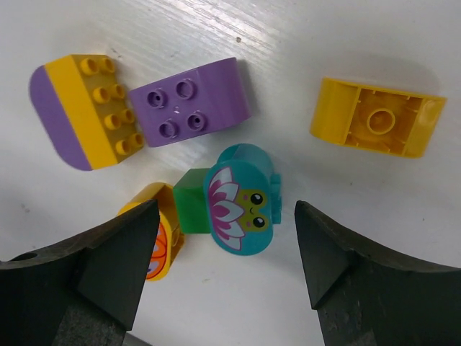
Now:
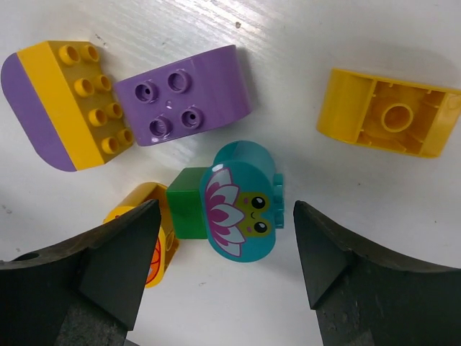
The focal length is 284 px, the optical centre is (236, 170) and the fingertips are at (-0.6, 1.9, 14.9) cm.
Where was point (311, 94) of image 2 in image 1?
[304, 100]
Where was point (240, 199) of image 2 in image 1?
[240, 195]
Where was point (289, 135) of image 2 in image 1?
[285, 138]
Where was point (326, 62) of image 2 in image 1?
[318, 72]
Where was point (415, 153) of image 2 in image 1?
[398, 154]
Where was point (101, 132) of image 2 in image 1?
[115, 135]
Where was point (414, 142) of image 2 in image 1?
[397, 143]
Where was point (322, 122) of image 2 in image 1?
[314, 125]
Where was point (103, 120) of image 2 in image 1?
[117, 124]
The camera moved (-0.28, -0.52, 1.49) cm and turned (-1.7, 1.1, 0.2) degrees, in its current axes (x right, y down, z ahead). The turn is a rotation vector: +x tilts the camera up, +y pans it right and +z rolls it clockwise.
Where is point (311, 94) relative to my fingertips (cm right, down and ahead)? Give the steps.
In image 1: (304, 100)
Lens distortion: small
With the camera's turn undone = (304, 100) rotated by (1.7, -1.1, -0.2) degrees = (299, 91)
Disparity in x = 299 − 311 = -12 px
Pixels from centre = 299 − 236 = 63 px
Depth = (focal length × move right − pixels from centre × move ahead) ÷ disparity = (284 × (-0.28) − 63 × 1.49) ÷ (-12) = (-79.52 − 93.87) ÷ (-12) = -173.39 ÷ (-12) = 14.4 cm
Right of the camera = (x − centre x) × depth ÷ focal length = (311 − 236) × 14.4 ÷ 284 = 3.8 cm
Down from the camera = (y − centre y) × depth ÷ focal length = (94 − 170) × 14.4 ÷ 284 = -3.9 cm
Offset = (right, down, depth) − fingertips = (3.8, -3.9, 14.4) − (-0.6, 1.9, 14.9) = (4.4, -5.8, -0.5) cm
Would the fingertips close on that exact spot? no
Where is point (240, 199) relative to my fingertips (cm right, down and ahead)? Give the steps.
In image 1: (240, 195)
Lens distortion: small
With the camera's turn undone = (240, 195) rotated by (1.7, -1.1, -0.2) degrees = (235, 187)
Disparity in y = 187 − 199 = -12 px
Pixels from centre = 187 − 170 = 17 px
Depth = (focal length × move down − pixels from centre × move ahead) ÷ disparity = (284 × (-0.52) − 17 × 1.49) ÷ (-12) = (-147.68 − 25.33) ÷ (-12) = -173.01 ÷ (-12) = 14.4 cm
Right of the camera = (x − centre x) × depth ÷ focal length = (240 − 236) × 14.4 ÷ 284 = 0.2 cm
Down from the camera = (y − centre y) × depth ÷ focal length = (199 − 170) × 14.4 ÷ 284 = 1.5 cm
Offset = (right, down, depth) − fingertips = (0.2, 1.5, 14.4) − (-0.6, 1.9, 14.9) = (0.8, -0.4, -0.5) cm
Would the fingertips close on that exact spot? yes
